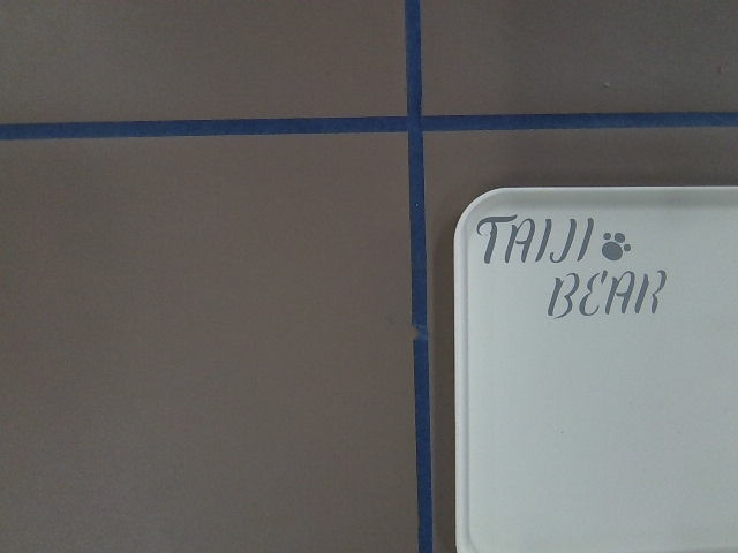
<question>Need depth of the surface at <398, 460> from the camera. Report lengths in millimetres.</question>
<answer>361</answer>
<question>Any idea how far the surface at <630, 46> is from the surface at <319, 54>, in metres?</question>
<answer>0.203</answer>
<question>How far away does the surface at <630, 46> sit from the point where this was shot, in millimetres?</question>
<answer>351</answer>
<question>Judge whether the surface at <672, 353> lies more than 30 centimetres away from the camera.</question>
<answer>Yes</answer>
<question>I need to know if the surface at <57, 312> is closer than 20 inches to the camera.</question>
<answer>Yes</answer>
